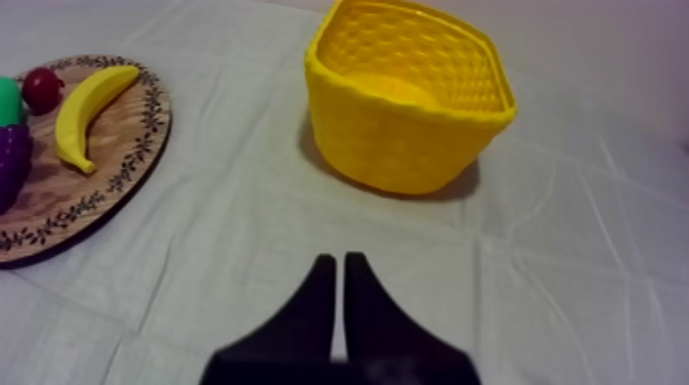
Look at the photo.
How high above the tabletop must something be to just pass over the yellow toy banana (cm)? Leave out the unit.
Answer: 3.6
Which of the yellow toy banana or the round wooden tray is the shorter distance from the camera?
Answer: round wooden tray
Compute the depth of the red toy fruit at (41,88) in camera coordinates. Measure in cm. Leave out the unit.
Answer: 31.9
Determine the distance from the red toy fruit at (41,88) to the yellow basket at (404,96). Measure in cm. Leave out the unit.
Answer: 42.2
